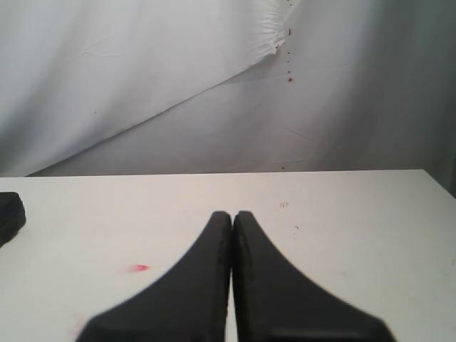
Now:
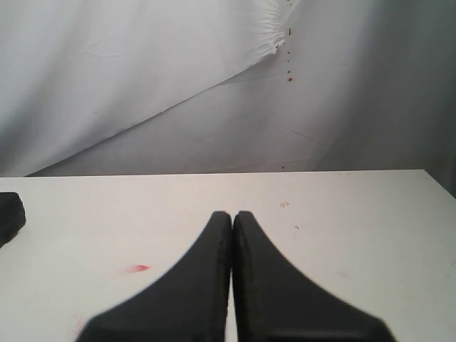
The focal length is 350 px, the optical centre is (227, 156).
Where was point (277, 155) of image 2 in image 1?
[277, 155]
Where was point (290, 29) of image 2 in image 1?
[290, 29]
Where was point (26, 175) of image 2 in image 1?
[26, 175]
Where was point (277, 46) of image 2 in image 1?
[277, 46]
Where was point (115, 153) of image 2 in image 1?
[115, 153]
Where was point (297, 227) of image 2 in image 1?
[297, 227]
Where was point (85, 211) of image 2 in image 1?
[85, 211]
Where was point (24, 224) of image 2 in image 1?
[24, 223]
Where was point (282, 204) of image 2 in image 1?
[282, 204]
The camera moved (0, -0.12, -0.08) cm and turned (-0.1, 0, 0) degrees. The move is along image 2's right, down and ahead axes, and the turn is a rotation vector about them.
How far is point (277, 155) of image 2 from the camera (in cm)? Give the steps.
In image 1: (277, 155)
Lens distortion: small
Corrected for the turn = (277, 155) rotated by (0.1, 0, 0) degrees = (277, 154)
Disparity in y = 154 − 155 = -1 px, too small to triangulate
Estimated depth ≈ 99.4 cm
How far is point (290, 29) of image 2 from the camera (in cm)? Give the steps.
In image 1: (290, 29)
Lens distortion: small
Corrected for the turn = (290, 29) rotated by (0.1, 0, 0) degrees = (290, 28)
Disparity in y = 28 − 29 = -1 px, too small to triangulate
Estimated depth ≈ 86.3 cm
